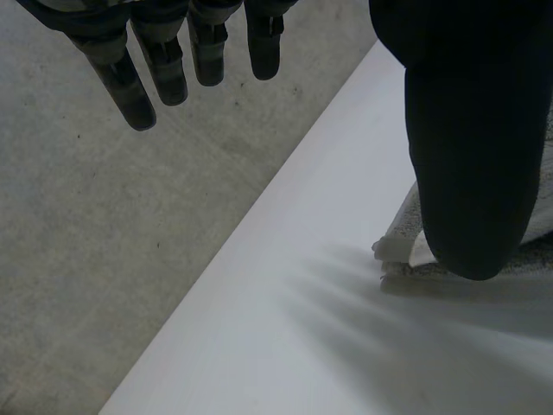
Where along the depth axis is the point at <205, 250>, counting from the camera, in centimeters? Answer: 66.4 centimeters from the camera.
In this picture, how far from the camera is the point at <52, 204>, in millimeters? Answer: Its depth is about 553 millimeters.
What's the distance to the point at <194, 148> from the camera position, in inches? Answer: That's 25.3 inches.
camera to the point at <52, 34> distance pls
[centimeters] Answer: The camera is 53.5 centimeters from the point at <52, 34>.
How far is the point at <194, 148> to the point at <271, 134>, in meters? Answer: My estimate is 0.162 meters.
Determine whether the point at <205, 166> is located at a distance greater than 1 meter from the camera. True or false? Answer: false
